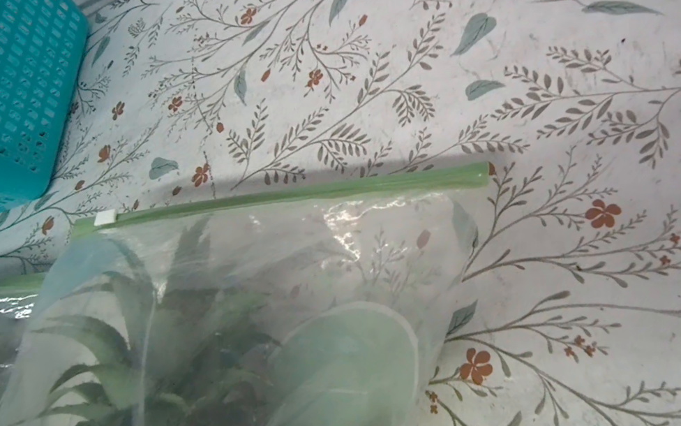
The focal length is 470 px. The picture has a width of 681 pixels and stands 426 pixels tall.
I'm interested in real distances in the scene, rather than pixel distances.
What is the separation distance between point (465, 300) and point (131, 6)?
459 mm

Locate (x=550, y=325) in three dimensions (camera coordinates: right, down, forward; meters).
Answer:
(0.098, 0.048, 0.203)

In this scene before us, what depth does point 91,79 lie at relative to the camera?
0.508 metres

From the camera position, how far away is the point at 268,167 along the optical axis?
33.8cm

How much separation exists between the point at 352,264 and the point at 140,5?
0.381m

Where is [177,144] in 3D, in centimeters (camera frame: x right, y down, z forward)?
(-12.4, -5.1, 40.2)

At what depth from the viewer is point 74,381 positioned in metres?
0.228

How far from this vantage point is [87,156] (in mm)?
464

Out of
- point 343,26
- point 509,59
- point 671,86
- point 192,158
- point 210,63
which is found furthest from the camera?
point 210,63

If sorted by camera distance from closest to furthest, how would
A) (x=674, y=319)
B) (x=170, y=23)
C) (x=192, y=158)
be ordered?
(x=674, y=319) → (x=192, y=158) → (x=170, y=23)

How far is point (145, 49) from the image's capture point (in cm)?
47.6

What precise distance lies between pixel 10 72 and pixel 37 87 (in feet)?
0.083

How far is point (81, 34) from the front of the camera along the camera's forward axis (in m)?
0.528

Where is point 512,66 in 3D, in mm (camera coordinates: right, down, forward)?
(101, -79, 258)

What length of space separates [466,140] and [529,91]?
0.141ft

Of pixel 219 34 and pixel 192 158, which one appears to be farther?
pixel 219 34

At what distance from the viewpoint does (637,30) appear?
224 mm

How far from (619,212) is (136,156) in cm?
37.2

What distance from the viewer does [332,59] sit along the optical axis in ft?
1.119

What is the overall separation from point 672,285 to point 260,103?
29.2 cm

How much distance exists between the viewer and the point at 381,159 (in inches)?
11.33

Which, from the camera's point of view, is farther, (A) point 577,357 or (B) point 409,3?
(B) point 409,3

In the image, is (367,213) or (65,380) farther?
(367,213)
